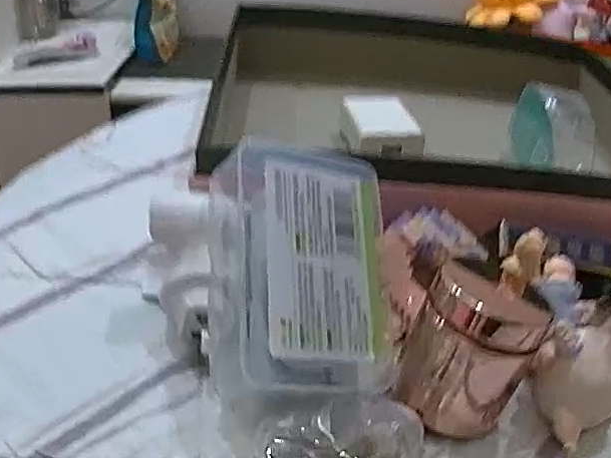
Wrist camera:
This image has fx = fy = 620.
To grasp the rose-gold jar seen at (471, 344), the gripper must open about 4 cm.
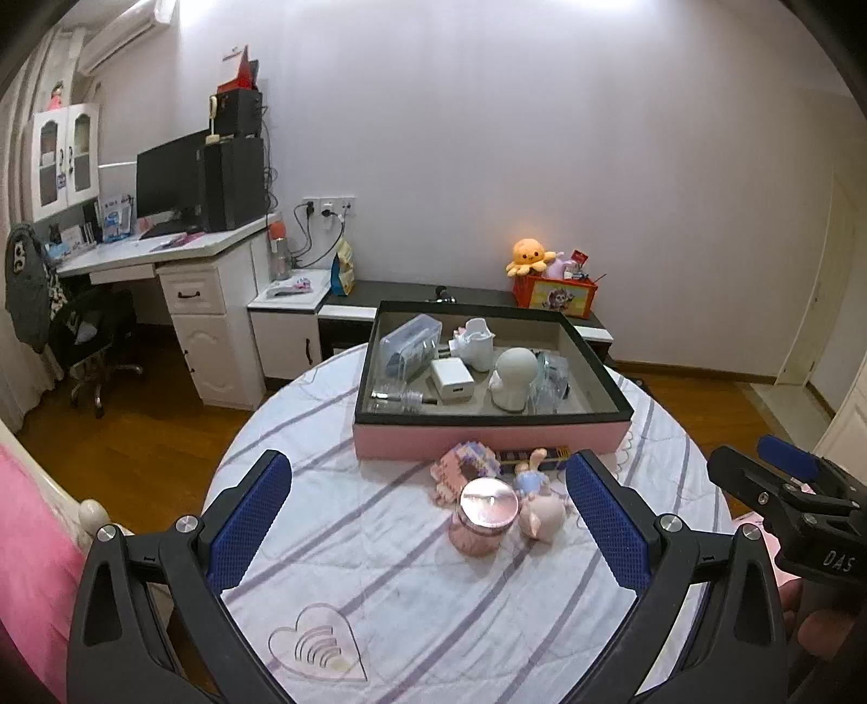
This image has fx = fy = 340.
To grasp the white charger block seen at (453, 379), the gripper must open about 4 cm.
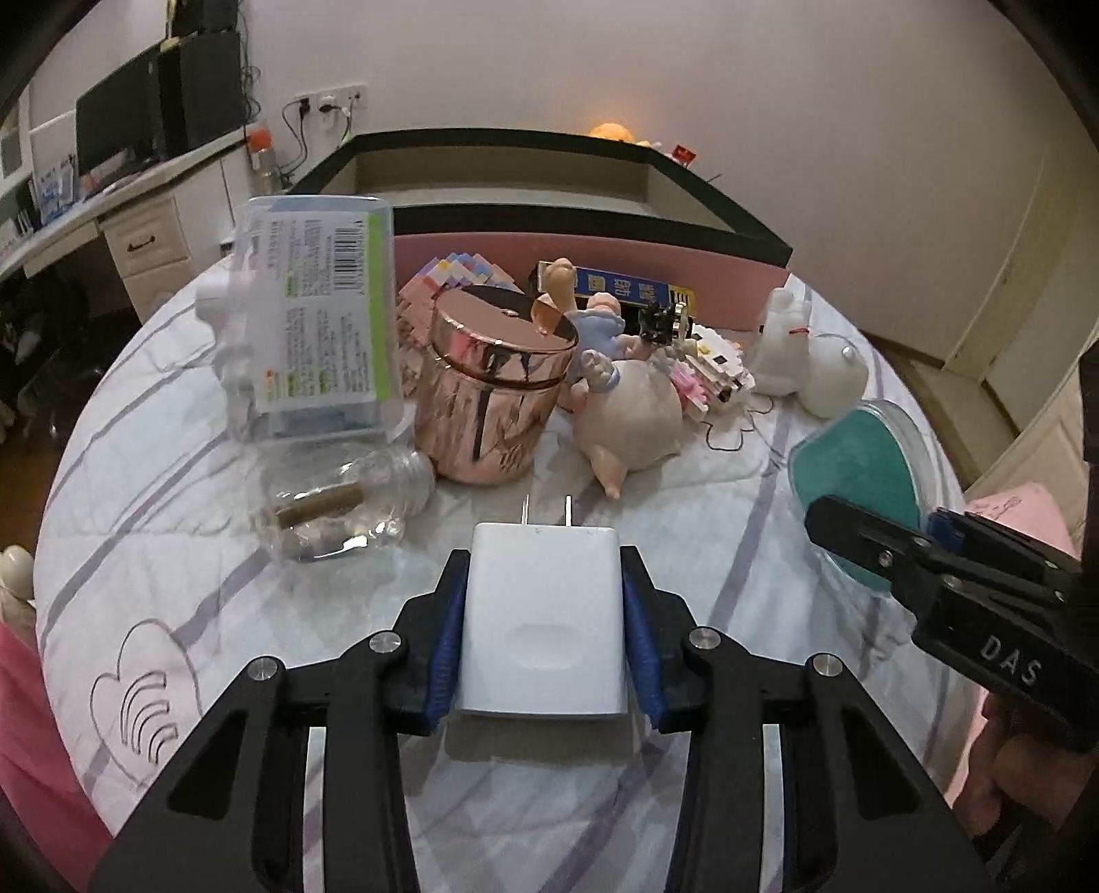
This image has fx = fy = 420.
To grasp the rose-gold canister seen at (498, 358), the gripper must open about 4 cm.
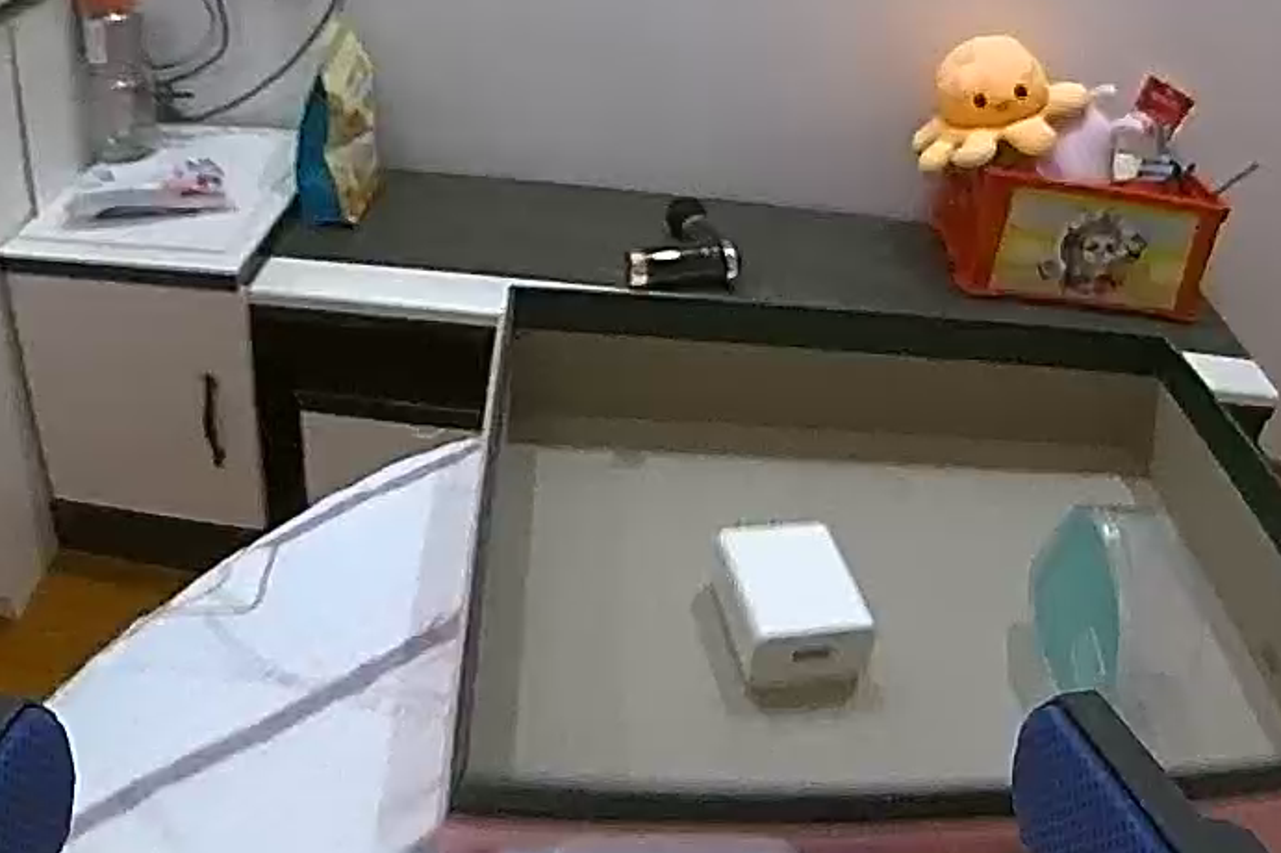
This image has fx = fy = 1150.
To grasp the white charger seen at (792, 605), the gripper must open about 4 cm.
